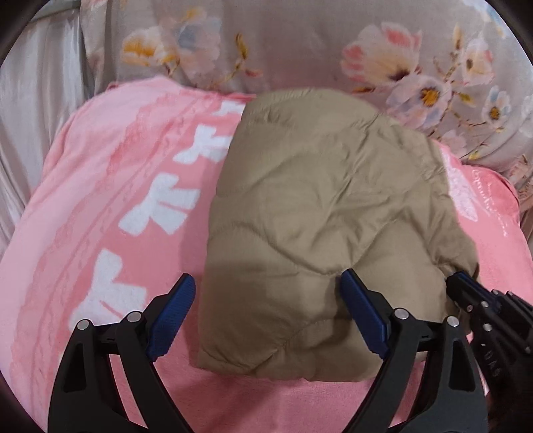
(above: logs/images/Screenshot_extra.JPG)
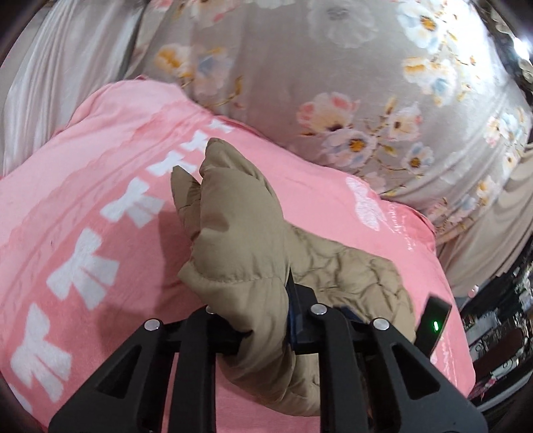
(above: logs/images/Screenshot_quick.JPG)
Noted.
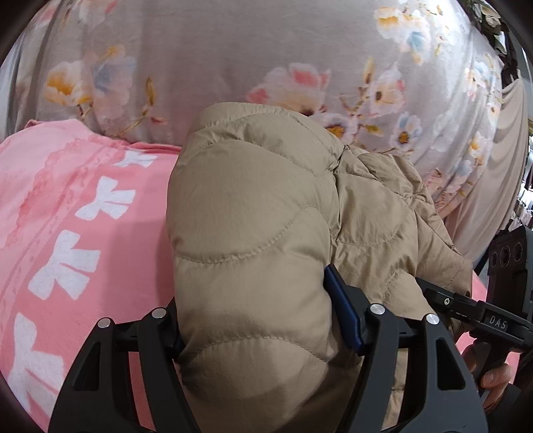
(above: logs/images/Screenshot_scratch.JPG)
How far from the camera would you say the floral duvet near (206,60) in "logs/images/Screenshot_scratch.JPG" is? About 31.2 centimeters.
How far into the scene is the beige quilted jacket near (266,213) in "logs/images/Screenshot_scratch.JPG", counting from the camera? The depth is 9.0 centimeters.
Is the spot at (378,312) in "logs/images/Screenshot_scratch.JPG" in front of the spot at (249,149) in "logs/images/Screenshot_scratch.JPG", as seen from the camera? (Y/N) Y
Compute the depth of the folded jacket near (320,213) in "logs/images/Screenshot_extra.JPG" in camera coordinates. About 13.1 centimeters from the camera.
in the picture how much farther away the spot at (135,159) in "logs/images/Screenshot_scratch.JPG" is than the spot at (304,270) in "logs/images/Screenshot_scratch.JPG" Around 29.0 centimeters, I think.
